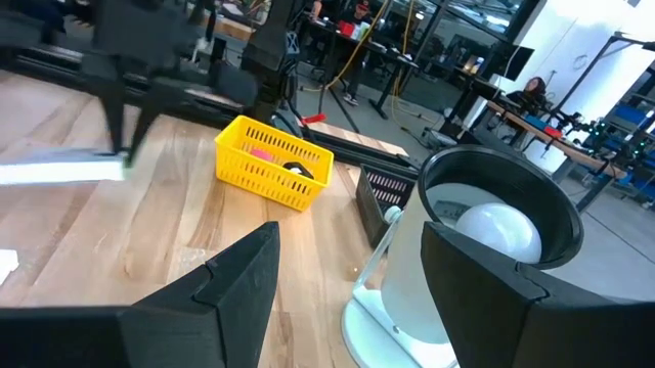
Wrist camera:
How far sideways must you move the gripper to be aligned with the yellow basket at <260, 175>? 0.094 m to the left
If the hand keeps moving straight where it points, how far until the fingertips are level with the yellow basket at <260, 175>? 0.301 m
